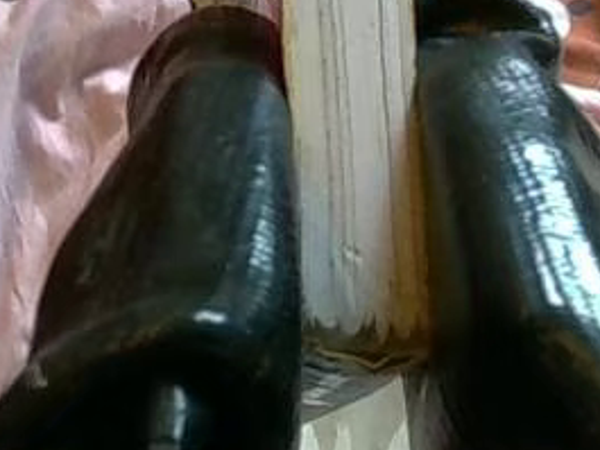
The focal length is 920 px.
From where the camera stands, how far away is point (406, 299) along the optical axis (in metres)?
0.070

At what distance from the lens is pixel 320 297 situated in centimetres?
6.9

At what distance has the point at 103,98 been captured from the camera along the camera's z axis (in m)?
0.444

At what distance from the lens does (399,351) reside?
0.071 m

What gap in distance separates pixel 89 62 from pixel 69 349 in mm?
398

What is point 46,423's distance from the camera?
0.068 m

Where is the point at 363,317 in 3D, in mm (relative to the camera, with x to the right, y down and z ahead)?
(5, 7, 69)

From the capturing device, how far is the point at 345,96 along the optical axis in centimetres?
7.0

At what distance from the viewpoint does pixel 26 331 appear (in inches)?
16.13

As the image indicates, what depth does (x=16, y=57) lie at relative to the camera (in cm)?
42.8

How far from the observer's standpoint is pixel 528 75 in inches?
2.77

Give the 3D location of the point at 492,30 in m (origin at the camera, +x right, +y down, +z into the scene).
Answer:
(0.017, -0.017, 0.078)

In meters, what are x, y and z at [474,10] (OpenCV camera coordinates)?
(0.015, -0.019, 0.078)
